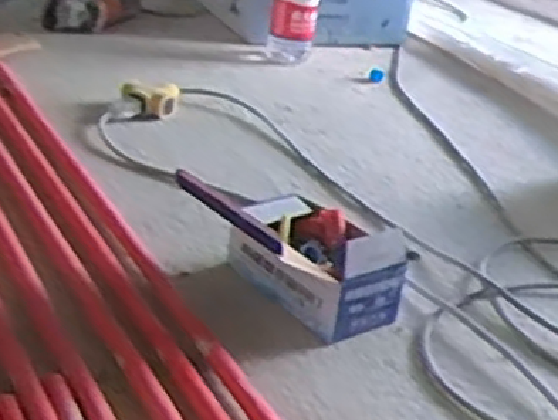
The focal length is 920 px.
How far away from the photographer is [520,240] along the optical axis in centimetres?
118.1

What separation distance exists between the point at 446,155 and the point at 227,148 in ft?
1.126

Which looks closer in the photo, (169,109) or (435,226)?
(435,226)

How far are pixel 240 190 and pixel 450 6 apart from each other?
1319mm

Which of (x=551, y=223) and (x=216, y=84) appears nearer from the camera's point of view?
(x=551, y=223)

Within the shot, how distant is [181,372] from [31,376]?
13.7cm

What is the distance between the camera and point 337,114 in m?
1.579

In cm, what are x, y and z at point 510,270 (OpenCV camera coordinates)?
(27.6, 7.2, 109.5)

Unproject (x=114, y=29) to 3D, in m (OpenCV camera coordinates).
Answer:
(-0.330, -0.363, 1.825)

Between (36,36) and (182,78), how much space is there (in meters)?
0.334

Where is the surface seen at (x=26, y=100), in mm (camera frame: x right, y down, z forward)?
(-397, -173, 1434)

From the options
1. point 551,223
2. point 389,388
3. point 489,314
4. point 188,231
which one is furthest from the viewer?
point 551,223

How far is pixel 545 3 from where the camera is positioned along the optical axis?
2.668 metres

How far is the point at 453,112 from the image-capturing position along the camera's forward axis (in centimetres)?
172.3

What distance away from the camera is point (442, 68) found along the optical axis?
6.424ft

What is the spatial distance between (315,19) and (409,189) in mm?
598

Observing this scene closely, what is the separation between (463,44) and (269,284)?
109.6cm

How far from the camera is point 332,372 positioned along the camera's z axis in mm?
881

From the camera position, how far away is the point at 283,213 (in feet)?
3.348

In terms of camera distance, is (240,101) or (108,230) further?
(240,101)

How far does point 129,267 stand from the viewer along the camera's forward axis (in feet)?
3.385

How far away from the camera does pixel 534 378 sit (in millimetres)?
925

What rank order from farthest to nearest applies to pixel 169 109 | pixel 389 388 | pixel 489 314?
pixel 169 109
pixel 489 314
pixel 389 388
